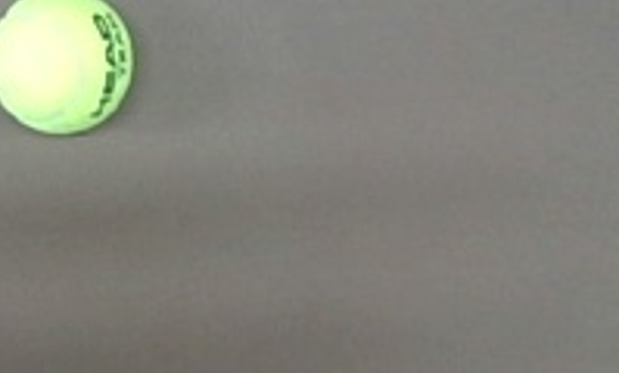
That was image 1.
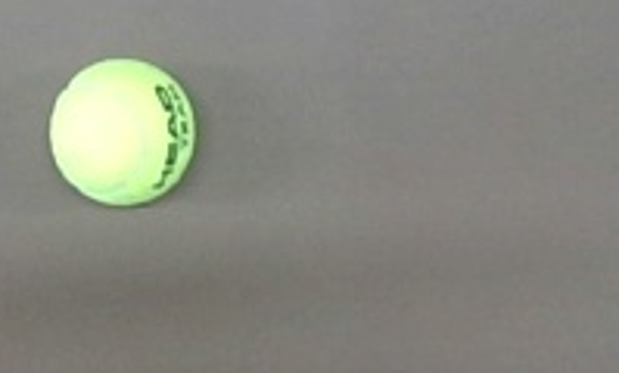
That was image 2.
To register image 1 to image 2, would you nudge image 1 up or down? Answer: down
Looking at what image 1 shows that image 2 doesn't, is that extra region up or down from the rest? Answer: down
